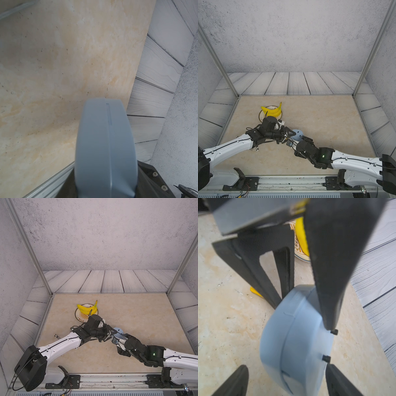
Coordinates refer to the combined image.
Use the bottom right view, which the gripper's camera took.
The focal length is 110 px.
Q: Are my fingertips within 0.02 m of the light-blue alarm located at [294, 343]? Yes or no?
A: No.
